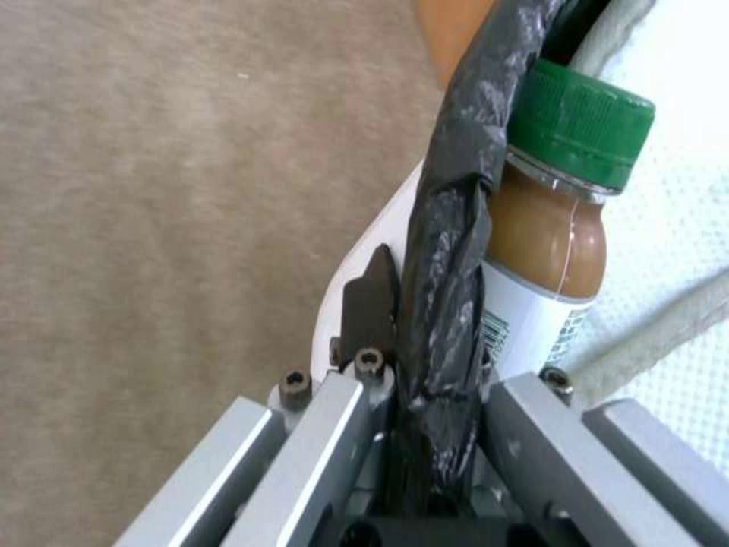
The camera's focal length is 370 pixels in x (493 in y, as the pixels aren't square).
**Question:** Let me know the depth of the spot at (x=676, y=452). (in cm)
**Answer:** 7.2 cm

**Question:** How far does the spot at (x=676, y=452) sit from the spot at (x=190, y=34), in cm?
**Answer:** 52.5 cm

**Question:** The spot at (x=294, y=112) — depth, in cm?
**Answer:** 46.4 cm

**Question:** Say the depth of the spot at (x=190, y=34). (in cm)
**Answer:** 44.6 cm

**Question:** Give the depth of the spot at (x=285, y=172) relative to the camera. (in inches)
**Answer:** 17.3 in

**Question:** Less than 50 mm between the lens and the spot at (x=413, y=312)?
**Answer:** no

